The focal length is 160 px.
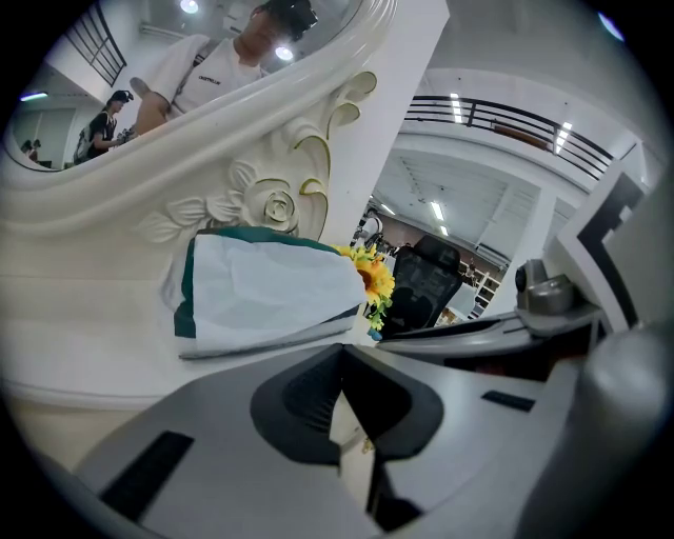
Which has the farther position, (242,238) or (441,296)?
(441,296)

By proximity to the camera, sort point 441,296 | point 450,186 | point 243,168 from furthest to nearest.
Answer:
1. point 450,186
2. point 441,296
3. point 243,168

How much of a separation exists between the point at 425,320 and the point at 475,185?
2.630 metres

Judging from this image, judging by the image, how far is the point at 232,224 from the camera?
0.455 feet

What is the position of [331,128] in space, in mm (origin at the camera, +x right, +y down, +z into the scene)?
(-10, -171, 157)

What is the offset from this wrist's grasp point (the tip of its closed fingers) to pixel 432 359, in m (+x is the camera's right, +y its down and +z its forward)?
(0.039, -0.007, -0.043)

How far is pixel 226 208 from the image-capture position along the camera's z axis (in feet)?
0.431

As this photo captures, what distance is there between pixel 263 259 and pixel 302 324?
0.184 feet

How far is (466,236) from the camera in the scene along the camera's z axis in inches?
162.82

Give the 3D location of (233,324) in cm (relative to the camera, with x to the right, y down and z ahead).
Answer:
(-6.0, 3.2, 7.7)

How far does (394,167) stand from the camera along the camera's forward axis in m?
2.911

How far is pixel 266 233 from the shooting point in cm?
12.3

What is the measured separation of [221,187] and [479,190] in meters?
3.453

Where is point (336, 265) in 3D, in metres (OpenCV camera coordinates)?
(-0.003, -0.003, 0.161)

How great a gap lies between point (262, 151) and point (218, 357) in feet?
0.593

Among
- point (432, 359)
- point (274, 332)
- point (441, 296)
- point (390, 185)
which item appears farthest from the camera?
point (390, 185)

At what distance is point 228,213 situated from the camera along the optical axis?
5.24 inches

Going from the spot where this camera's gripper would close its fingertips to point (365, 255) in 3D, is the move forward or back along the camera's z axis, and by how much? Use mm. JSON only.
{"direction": "forward", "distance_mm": 133}

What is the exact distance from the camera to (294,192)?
0.570 ft

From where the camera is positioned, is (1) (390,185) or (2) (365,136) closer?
(2) (365,136)

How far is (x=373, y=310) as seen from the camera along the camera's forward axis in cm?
23.9

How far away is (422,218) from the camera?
453.4 centimetres

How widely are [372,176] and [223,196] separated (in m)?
0.294

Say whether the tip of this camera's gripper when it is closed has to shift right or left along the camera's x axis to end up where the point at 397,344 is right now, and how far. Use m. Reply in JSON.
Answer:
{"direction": "right", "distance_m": 0.029}

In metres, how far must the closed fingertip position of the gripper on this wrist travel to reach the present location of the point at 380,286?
0.147

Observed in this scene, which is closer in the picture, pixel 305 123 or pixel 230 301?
pixel 230 301

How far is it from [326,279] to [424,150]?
2654mm
